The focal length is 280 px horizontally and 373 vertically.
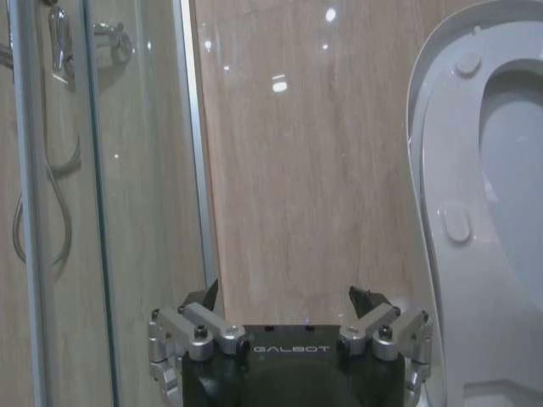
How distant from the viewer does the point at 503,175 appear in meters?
0.426

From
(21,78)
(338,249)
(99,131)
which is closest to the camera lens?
(21,78)

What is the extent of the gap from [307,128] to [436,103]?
347 millimetres

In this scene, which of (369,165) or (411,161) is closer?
(411,161)

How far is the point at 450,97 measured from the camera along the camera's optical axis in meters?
0.422

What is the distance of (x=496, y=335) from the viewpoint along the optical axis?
325 mm

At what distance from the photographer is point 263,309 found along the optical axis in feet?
2.274

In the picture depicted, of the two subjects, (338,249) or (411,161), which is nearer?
(411,161)

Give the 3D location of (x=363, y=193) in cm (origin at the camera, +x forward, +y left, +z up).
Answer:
(69.7, -23.1, 2.9)

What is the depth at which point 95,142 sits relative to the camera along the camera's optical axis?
1.192 feet

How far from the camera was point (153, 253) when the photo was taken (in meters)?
0.511

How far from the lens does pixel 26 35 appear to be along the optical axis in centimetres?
31.7

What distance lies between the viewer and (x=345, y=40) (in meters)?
0.737

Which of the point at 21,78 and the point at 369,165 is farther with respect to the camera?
the point at 369,165

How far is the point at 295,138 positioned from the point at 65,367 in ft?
1.901

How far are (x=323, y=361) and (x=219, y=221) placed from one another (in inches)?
25.09

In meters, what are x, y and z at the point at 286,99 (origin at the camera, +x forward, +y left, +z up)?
(0.742, -0.038, 0.221)

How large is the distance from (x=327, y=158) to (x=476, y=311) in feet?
1.456

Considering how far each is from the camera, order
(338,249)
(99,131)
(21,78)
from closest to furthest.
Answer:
(21,78)
(99,131)
(338,249)

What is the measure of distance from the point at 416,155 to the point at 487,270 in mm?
150

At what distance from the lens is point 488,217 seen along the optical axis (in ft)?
1.174

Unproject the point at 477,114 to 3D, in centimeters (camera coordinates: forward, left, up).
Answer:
(40.9, -30.8, 10.6)

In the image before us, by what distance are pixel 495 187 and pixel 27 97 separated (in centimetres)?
63.4
